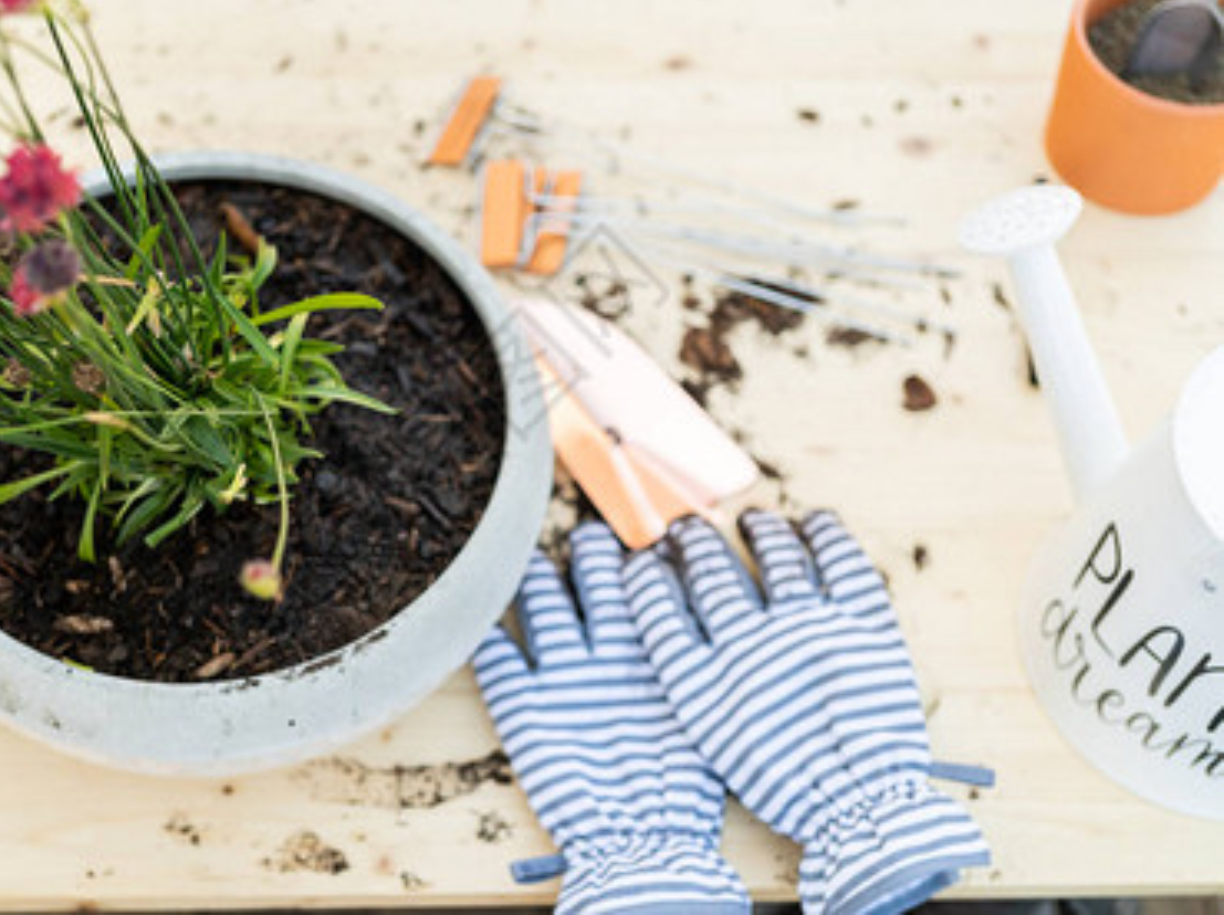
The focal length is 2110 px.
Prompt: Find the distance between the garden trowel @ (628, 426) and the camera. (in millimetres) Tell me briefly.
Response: Approximately 1146 mm.

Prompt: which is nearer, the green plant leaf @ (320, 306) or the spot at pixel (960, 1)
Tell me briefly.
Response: Looks like the green plant leaf @ (320, 306).

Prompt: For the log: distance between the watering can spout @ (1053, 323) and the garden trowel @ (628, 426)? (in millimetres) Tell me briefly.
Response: ~239 mm

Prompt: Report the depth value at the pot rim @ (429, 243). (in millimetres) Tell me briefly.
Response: The pot rim @ (429, 243) sits about 1035 mm away.

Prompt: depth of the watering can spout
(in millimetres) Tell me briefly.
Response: It's about 1017 mm away.

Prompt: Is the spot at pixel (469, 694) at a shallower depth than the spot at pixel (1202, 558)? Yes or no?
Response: no

